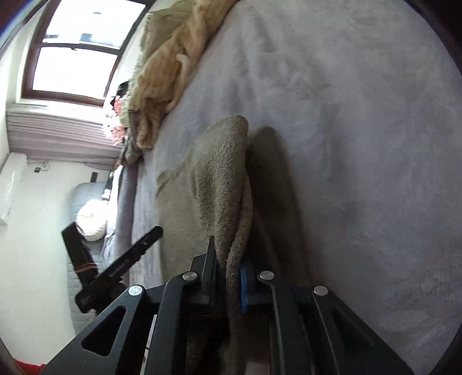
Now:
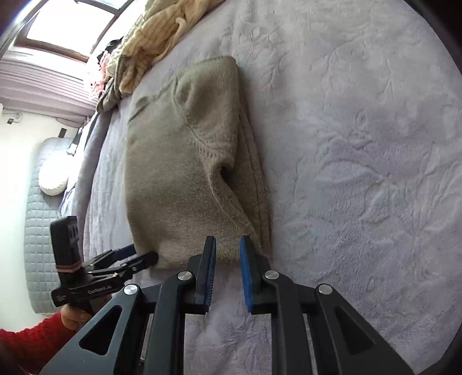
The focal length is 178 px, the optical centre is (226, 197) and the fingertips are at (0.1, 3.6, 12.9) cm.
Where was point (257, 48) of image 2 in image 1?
[292, 100]
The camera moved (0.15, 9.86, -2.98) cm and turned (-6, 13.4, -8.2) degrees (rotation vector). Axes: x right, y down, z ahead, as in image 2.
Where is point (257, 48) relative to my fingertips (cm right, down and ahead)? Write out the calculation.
Same point in image 1: (292, 100)
Lens distortion: too large to triangulate
Depth ≈ 17.0 cm
Right of the camera ≈ 4.0 cm
Down from the camera ≈ -19.5 cm
Offset = (right, down, depth) - fingertips = (4.0, -19.5, 17.0) - (0.1, 3.6, 12.9) = (3.9, -23.1, 4.1) cm
Between the fingers? no
